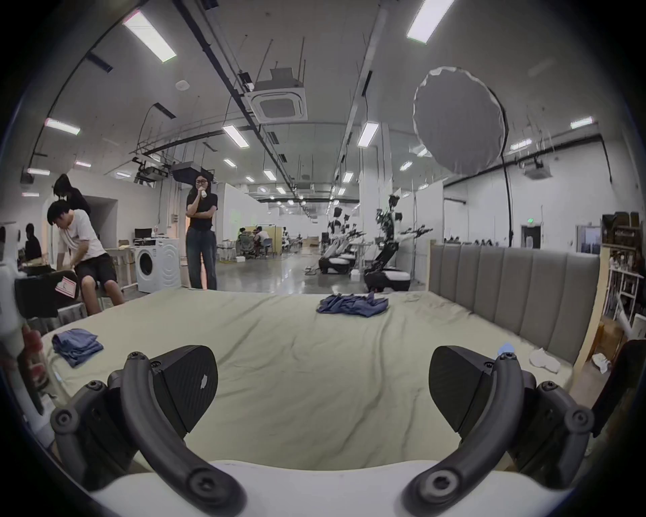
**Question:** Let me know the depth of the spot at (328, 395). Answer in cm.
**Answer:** 36.7 cm

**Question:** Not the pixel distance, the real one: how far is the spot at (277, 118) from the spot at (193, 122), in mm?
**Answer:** 4539 mm

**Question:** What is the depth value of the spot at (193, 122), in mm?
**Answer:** 4693 mm

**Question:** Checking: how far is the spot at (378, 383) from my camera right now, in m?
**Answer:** 0.403 m

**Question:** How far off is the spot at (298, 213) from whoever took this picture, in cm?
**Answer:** 849.9 cm

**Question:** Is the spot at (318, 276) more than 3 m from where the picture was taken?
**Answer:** yes

